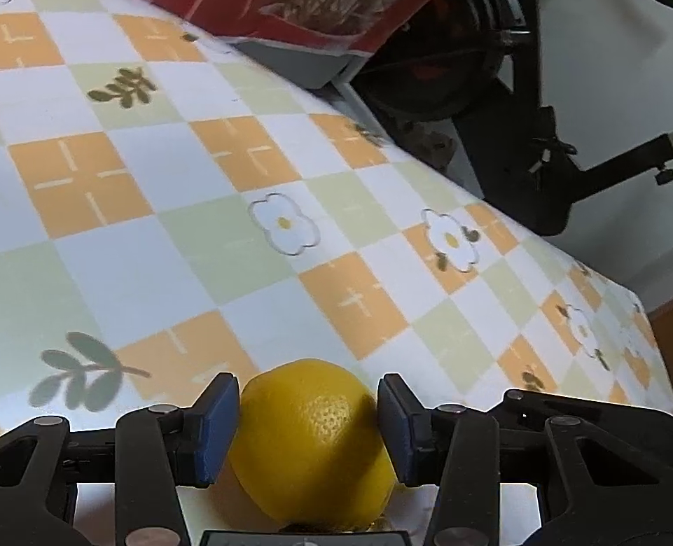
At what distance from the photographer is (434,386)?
29.5 cm

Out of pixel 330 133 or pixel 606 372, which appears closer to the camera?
pixel 330 133

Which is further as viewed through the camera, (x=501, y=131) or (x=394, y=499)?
(x=501, y=131)

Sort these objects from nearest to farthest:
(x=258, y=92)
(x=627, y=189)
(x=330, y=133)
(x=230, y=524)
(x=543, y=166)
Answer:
1. (x=230, y=524)
2. (x=258, y=92)
3. (x=330, y=133)
4. (x=543, y=166)
5. (x=627, y=189)

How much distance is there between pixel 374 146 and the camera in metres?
0.410

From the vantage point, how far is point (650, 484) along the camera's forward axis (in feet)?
0.224

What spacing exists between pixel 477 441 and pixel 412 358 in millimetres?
204

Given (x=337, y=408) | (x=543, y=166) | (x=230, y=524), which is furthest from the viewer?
(x=543, y=166)

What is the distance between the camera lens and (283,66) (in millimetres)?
1107

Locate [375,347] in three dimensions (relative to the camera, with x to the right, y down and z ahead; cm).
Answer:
(2.1, 4.0, 28.3)

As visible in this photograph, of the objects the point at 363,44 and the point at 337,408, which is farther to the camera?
the point at 363,44

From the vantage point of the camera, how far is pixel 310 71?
47.04 inches

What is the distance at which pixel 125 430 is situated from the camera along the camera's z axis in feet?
0.301

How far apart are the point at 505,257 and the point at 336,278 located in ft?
0.678

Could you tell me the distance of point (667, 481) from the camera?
6.6 centimetres

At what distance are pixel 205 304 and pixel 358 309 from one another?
0.093 m

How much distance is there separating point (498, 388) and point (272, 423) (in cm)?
22.0

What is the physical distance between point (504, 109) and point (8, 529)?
1322 millimetres

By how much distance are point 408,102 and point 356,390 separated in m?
1.304

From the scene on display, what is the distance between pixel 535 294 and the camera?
43.9 centimetres

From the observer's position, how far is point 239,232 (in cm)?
26.7

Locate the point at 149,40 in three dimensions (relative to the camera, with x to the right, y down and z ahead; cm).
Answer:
(-12.3, -15.6, 31.0)

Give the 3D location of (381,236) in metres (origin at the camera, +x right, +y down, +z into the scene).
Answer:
(0.029, -0.023, 0.341)
